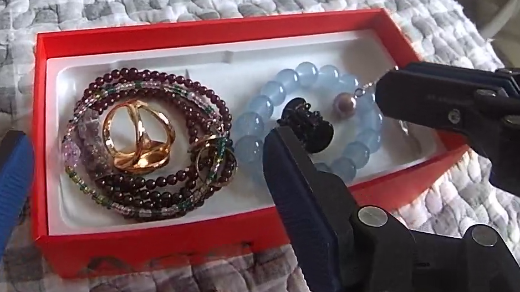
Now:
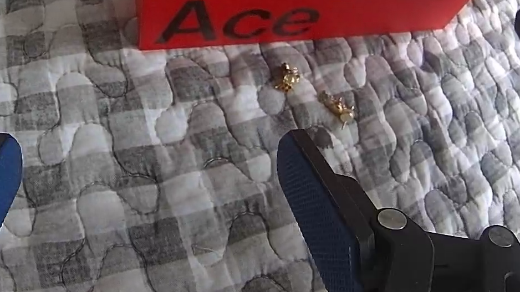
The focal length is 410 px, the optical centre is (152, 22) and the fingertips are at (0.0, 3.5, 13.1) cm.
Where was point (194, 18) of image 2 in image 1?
[109, 264]
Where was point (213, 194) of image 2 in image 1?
out of view
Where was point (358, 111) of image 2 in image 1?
out of view
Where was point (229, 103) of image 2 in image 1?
out of view
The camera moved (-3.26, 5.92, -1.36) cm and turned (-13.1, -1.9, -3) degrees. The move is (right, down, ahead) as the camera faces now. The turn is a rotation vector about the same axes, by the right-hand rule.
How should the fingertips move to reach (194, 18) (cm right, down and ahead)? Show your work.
In image 1: (109, 264)
Lens distortion: too large to triangulate
Depth ≈ 16.6 cm
Right of the camera = (x - centre x) · depth / focal length = (194 - 152) · 16.6 / 410 = 1.7 cm
Down from the camera = (y - centre y) · depth / focal length = (18 - 22) · 16.6 / 410 = -0.2 cm
Offset = (right, down, depth) - fingertips = (1.7, -0.2, 16.6) - (0.0, 3.5, 13.1) = (1.7, -3.7, 3.5) cm
Between the fingers? no
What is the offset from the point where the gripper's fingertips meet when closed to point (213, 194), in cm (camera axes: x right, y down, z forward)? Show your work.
In image 1: out of view, so can't triangulate
Depth ≈ 14.4 cm
Right of the camera ≈ 2.3 cm
Down from the camera ≈ 6.5 cm
Offset = (right, down, depth) - fingertips = (2.3, 6.5, 14.4) - (0.0, 3.5, 13.1) = (2.3, 3.0, 1.3) cm
Between the fingers? no
